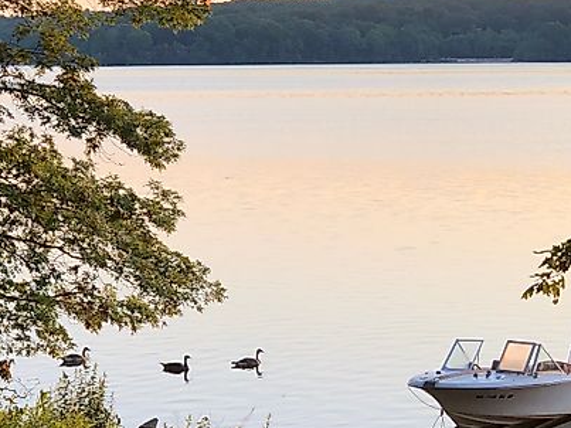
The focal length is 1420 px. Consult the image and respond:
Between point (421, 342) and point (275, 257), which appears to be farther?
point (275, 257)

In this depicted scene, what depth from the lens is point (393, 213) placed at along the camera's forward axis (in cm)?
6010

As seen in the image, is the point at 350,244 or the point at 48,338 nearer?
the point at 48,338

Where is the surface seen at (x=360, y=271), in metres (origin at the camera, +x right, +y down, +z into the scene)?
(2.46, 1.88, 46.48)

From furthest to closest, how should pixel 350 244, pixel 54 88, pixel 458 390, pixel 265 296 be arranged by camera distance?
pixel 350 244 → pixel 265 296 → pixel 458 390 → pixel 54 88

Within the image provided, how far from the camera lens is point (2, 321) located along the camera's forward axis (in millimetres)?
15500

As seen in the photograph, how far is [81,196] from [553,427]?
19469 mm

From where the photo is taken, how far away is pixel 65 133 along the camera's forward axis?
1525 centimetres

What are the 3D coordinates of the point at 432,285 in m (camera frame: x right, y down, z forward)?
(4.59, 2.23, 44.08)

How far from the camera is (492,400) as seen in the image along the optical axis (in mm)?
31000

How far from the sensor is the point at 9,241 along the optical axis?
15.6m

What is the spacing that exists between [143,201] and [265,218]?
42883mm

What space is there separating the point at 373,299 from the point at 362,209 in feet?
64.6

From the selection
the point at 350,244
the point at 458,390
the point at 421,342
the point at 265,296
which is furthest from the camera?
the point at 350,244

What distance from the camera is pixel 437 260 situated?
48.3 m

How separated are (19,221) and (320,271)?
3121 cm

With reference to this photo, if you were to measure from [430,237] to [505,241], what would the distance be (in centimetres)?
307

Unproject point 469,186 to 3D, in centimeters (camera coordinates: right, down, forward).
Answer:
(914, -137, 7014)

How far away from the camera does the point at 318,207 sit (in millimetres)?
62483

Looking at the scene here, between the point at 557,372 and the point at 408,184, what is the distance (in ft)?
129

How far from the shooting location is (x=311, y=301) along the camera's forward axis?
41.9 meters

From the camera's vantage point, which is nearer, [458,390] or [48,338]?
[48,338]

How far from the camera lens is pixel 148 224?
16414mm
